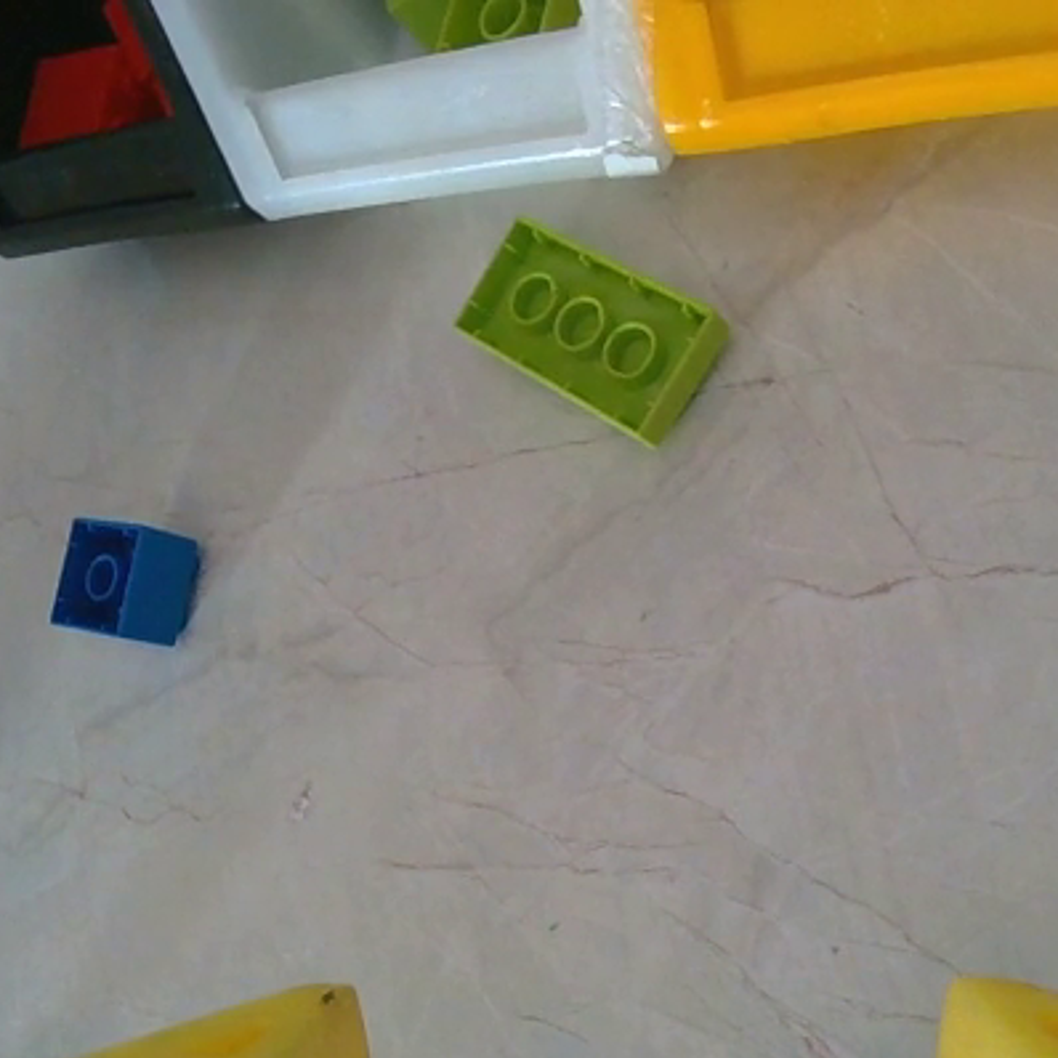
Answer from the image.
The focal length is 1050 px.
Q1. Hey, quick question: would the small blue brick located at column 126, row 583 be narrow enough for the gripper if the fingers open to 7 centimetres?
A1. yes

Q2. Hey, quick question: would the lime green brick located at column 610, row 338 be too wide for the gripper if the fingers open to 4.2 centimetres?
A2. no

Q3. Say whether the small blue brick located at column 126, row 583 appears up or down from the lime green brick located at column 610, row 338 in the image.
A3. down

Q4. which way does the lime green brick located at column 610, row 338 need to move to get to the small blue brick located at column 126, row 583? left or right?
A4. left

